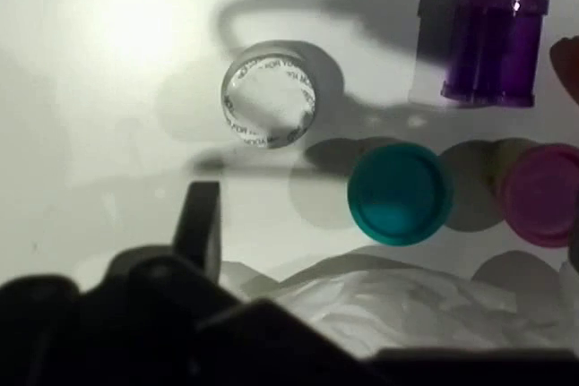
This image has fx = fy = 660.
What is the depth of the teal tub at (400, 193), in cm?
32.7
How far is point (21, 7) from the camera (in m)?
0.360
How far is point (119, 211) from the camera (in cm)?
37.7
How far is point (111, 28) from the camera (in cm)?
36.1
